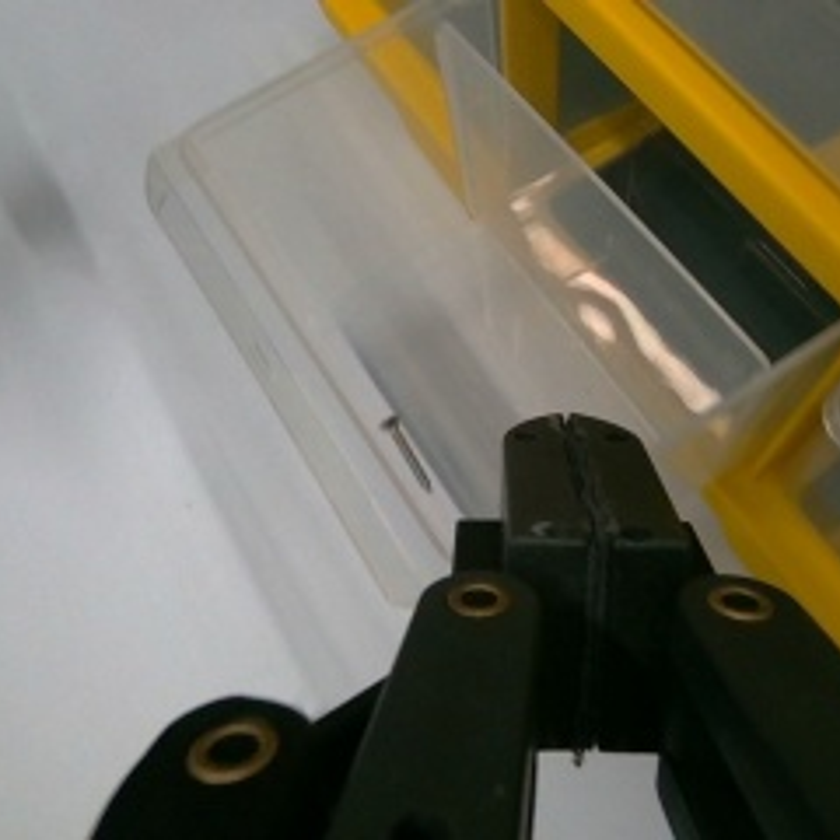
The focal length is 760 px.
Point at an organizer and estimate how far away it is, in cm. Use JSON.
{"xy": [435, 316], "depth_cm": 26.3}
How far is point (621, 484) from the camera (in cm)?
8.6
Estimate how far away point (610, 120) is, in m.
0.251
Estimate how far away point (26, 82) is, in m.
0.317
